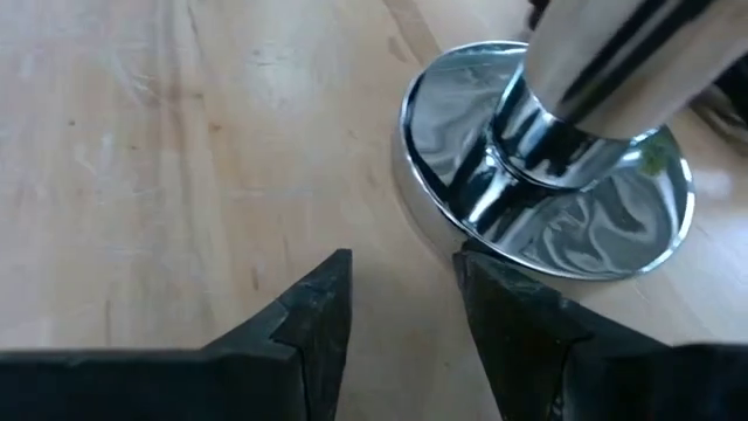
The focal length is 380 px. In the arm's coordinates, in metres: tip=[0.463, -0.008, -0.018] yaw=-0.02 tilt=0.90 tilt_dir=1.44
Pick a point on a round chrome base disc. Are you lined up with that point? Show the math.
Round chrome base disc: at (596, 234)
Where the gripper would land, going straight down: (401, 287)
Error right in the picture ≈ 0.056 m
Error up in the picture ≈ 0.012 m
Picture right, in the arm's axes = (cos(yaw), sin(yaw)) = (cos(-0.02), sin(-0.02)) = (1.000, -0.020)
Picture up, in the arm's axes = (-sin(yaw), cos(yaw)) = (0.020, 1.000)
Move = error right · picture right + error up · picture up = 0.056 · (1.000, -0.020) + 0.012 · (0.020, 1.000) = (0.056, 0.011) m
Target = tip + move = (0.463, -0.008) + (0.056, 0.011) = (0.519, 0.003) m
Distance to move = √(0.056² + 0.011²) = 0.057 m
Lined up (within 0.02 m)? 0.057 ≥ 0.02, so no
